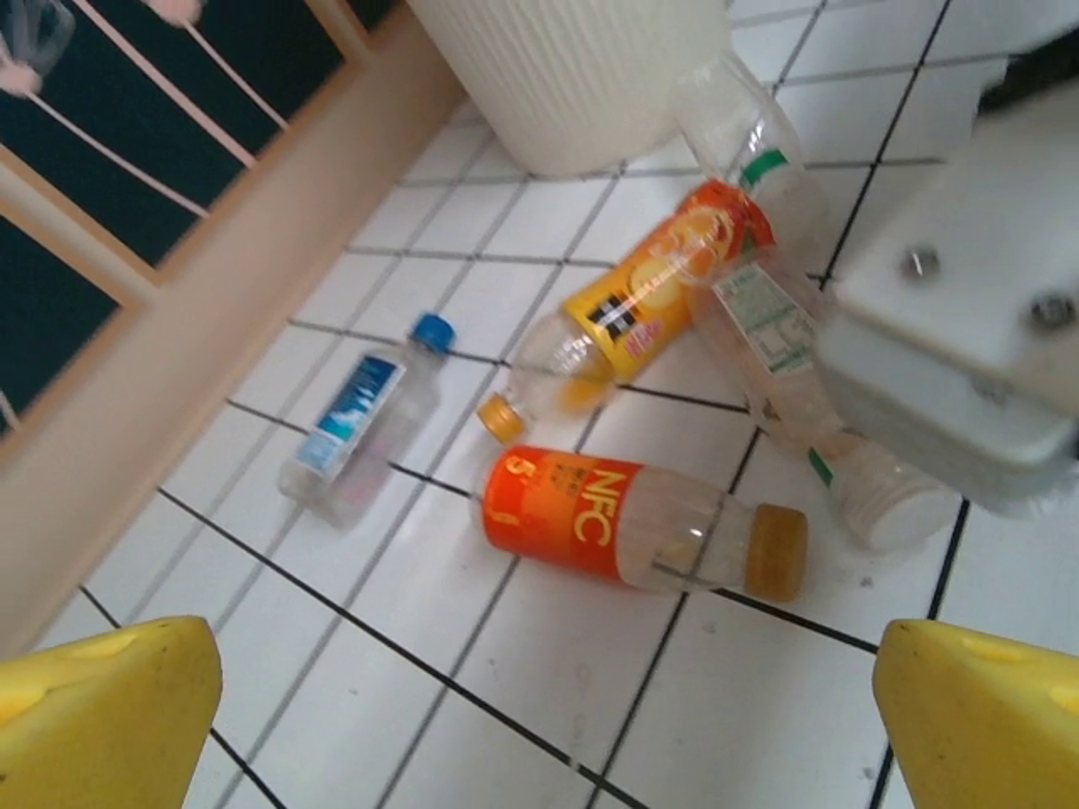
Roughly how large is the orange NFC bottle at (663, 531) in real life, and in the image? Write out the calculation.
Actual size: about 15.3 cm
Endpoints: (483, 489), (805, 565)
Apparent size = sqrt((805 - 483)^2 + (565 - 489)^2) = 331 px
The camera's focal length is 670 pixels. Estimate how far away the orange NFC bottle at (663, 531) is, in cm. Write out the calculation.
Depth = focal length * actual size / apparent size = 670 * 15.3 / 331 = 31.0 cm
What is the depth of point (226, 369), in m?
0.675
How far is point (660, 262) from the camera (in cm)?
38.1
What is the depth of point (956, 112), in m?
0.419
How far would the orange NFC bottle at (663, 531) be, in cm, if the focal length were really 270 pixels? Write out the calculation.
Depth = focal length * actual size / apparent size = 270 * 15.3 / 331 = 12.5 cm
